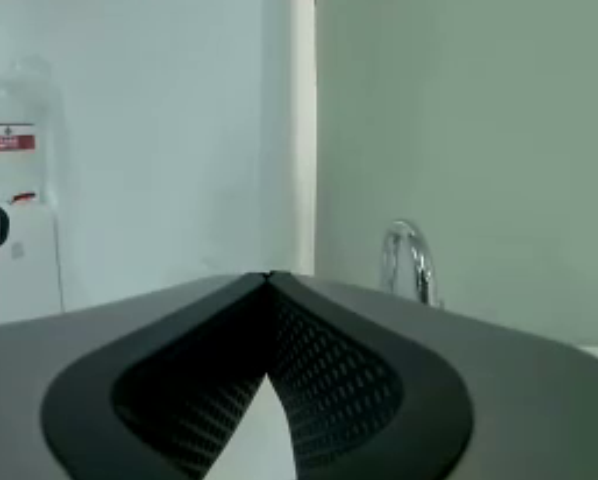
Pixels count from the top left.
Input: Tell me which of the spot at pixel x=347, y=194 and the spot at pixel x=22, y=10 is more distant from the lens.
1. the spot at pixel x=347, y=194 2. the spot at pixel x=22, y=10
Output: 2.
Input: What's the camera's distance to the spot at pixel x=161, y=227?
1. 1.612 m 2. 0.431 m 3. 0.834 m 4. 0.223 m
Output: 3.
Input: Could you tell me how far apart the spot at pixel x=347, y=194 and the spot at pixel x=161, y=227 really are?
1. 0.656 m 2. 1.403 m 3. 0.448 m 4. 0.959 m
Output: 3.
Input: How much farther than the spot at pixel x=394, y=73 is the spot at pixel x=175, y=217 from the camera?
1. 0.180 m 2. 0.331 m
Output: 1.
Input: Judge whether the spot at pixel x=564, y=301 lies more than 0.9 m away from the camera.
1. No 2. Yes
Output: 1.
